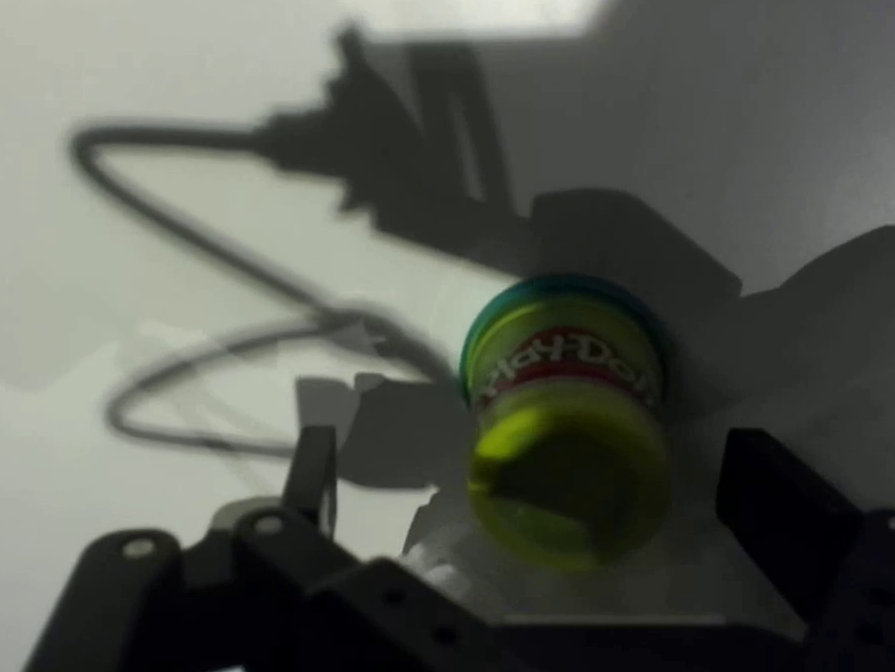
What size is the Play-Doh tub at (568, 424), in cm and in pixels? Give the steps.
Actual size ≈ 6.9 cm
Opposite edges: (558, 275), (572, 571)
Size in the image = sqrt((572 - 558)^2 + (571 - 275)^2) = 296 px
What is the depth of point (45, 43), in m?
0.180
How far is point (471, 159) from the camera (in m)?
0.172
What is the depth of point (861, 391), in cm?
17.7
